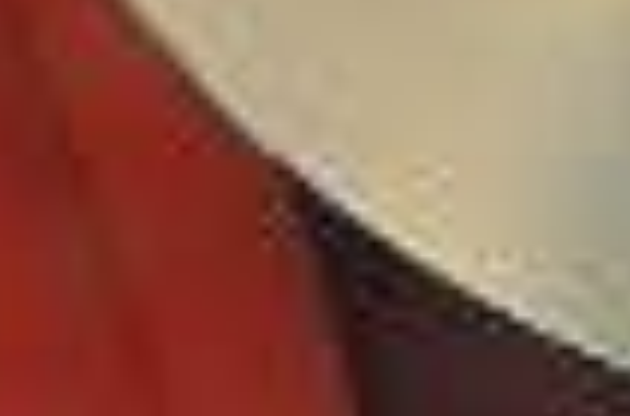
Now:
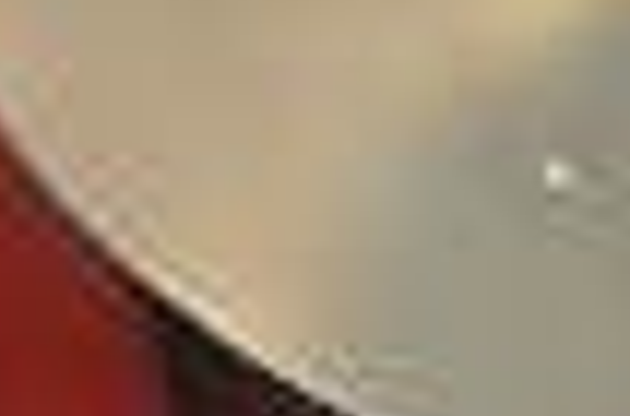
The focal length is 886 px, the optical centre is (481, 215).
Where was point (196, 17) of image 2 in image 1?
out of view
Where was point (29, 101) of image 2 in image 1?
[206, 26]
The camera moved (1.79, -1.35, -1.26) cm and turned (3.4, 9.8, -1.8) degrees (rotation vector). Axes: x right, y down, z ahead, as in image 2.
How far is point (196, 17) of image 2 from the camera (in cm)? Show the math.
In image 1: out of view, so can't triangulate
Estimated depth ≈ 30.7 cm
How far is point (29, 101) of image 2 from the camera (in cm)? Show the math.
In image 1: (206, 26)
Lens distortion: too large to triangulate
Estimated depth ≈ 32.3 cm
